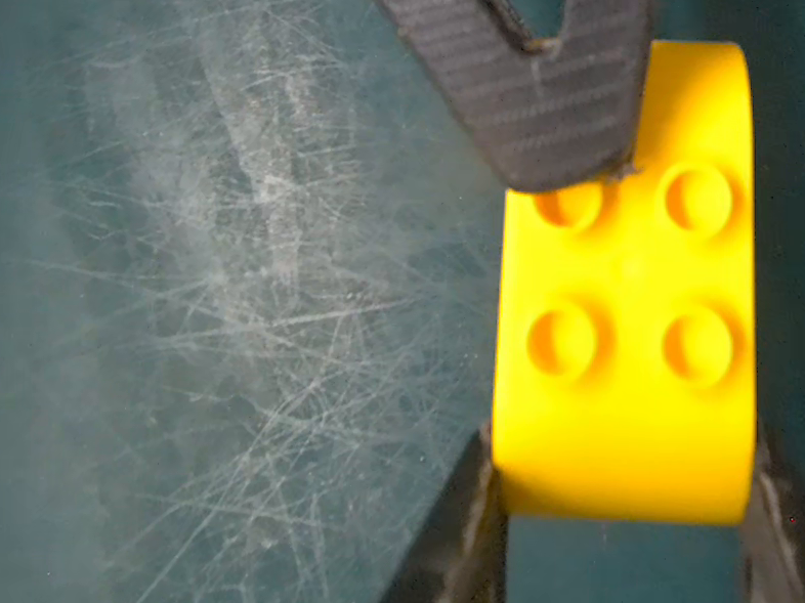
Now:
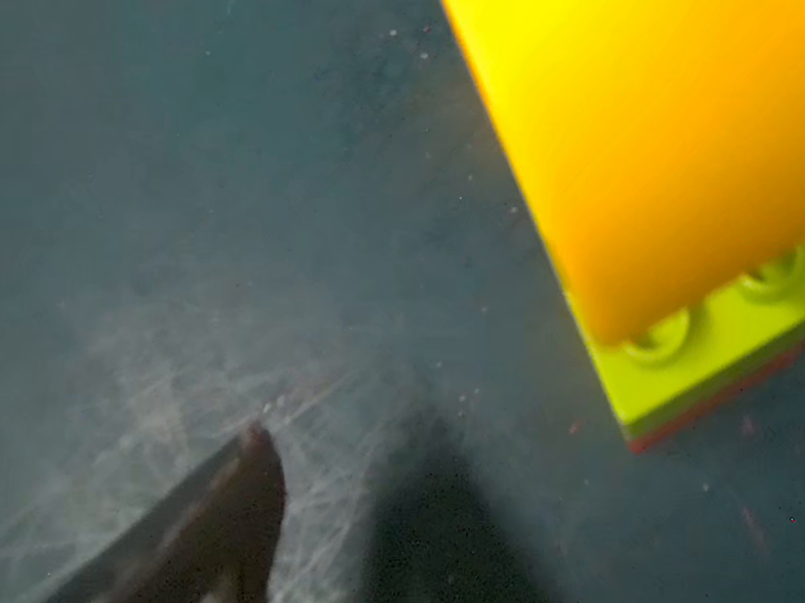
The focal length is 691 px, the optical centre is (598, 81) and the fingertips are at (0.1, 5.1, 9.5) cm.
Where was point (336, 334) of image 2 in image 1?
[403, 269]
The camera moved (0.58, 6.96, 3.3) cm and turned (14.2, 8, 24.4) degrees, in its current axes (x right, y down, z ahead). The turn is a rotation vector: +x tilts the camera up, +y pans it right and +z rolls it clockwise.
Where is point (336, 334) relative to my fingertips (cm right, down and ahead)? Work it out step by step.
In image 1: (403, 269)
Lens distortion: small
With the camera's turn undone = (403, 269) rotated by (-14.2, -8, -24.4) degrees = (419, 581)
Disparity in y = 581 − 334 = 247 px
Pixels from centre = 581 − 81 = 500 px
Depth = (focal length × move down − pixels from centre × move ahead) / disparity = (691 × 6.96 − 500 × 3.3) / 247 = (4809.36 − 1650) / 247 = 3159.36 / 247 = 12.8 cm
Right of the camera ≈ -4.9 cm
Down from the camera ≈ 4.4 cm
From the fingertips = (right, down, depth) − fingertips = (-4.9, 4.4, 12.8) − (0.1, 5.1, 9.5) = (-5.0, -0.7, 3.3) cm
Between the fingers? no
